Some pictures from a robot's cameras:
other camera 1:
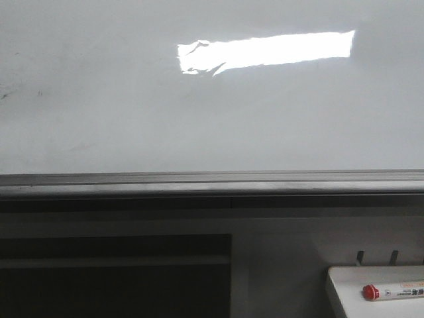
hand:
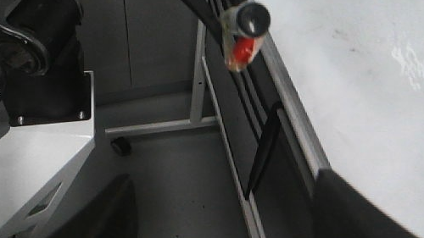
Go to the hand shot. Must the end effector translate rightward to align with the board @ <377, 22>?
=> yep
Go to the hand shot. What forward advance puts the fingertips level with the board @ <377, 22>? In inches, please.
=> 12.3
